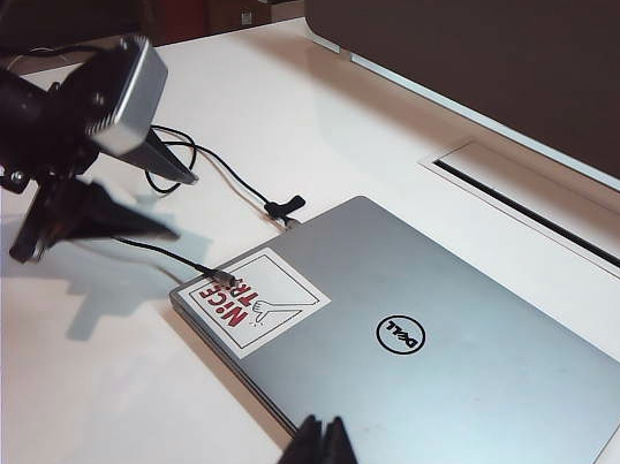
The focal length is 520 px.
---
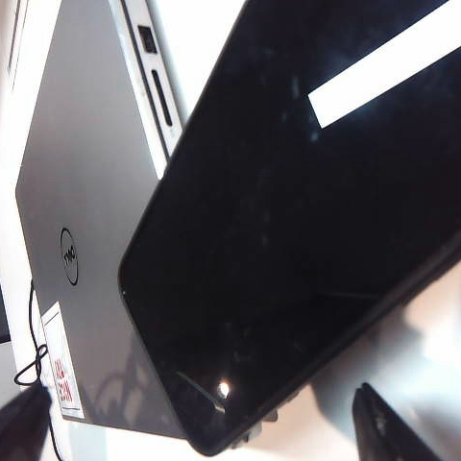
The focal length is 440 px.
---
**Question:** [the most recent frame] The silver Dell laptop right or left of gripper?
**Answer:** left

